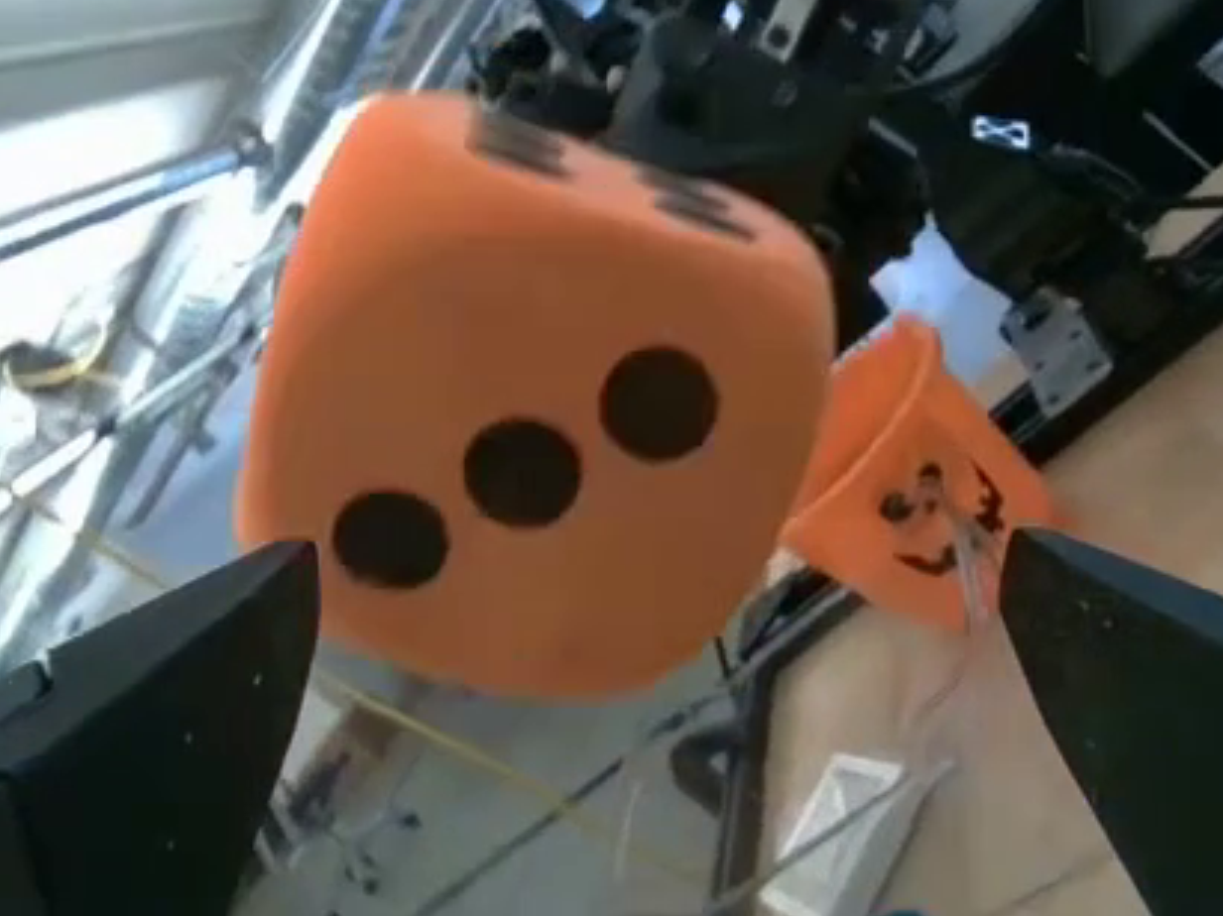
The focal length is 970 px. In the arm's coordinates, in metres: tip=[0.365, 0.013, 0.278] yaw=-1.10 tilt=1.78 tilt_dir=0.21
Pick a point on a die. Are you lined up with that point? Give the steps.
Die: at (534, 402)
Where the gripper would land, going straight down: below the picture
Gap right in the picture: about 0.004 m
Gap up in the picture: about 0.024 m
Picture right, in the arm's axes = (cos(yaw), sin(yaw)) = (cos(-1.10), sin(-1.10)) = (0.454, -0.891)
Picture up, in the arm's axes = (-sin(yaw), cos(yaw)) = (0.891, 0.454)
Move = gap right * picture right + gap up * picture up = 0.004 * (0.454, -0.891) + 0.024 * (0.891, 0.454) = (0.023, 0.007) m
Target = tip + move = (0.365, 0.013) + (0.023, 0.007) = (0.388, 0.020) m
Length of the move = sqrt(0.023^2 + 0.007^2) = 0.024 m
Lined up (within 0.02 m)? 0.024 >= 0.02, so no
